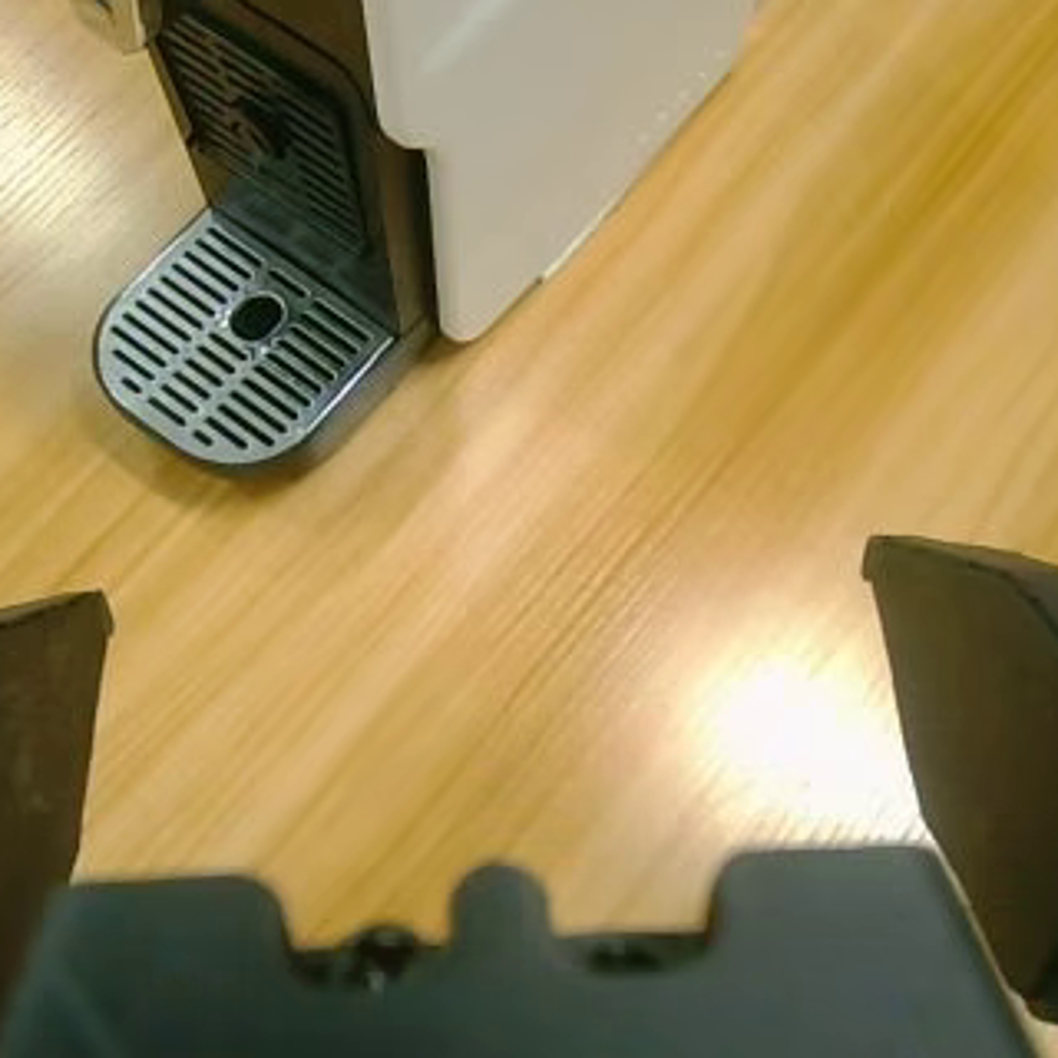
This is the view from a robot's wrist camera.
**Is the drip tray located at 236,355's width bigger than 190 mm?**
no

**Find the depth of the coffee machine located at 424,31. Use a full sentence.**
The distance from the camera to the coffee machine located at 424,31 is 21.6 cm.

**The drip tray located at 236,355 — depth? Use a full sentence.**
The camera sees the drip tray located at 236,355 at a depth of 32.2 cm.

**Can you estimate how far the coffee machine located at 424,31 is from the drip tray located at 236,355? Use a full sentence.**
The drip tray located at 236,355 and the coffee machine located at 424,31 sit about 13.2 cm from each other.

